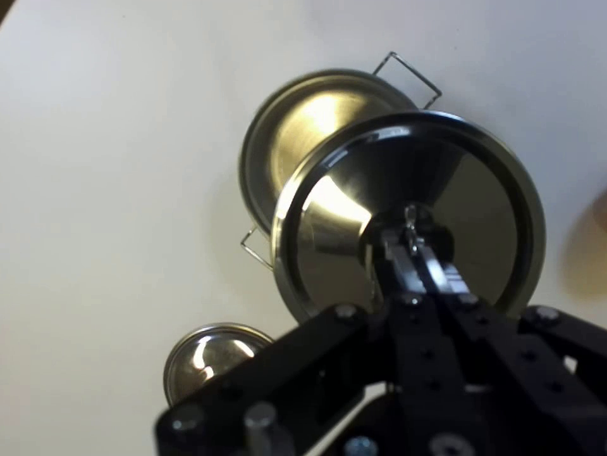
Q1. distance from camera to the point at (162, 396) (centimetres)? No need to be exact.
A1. The depth is 33 cm.

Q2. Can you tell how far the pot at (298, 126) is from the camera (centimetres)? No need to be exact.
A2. 23 cm, roughly.

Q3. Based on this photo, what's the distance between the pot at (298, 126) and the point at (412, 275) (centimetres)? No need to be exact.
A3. 11 cm or so.

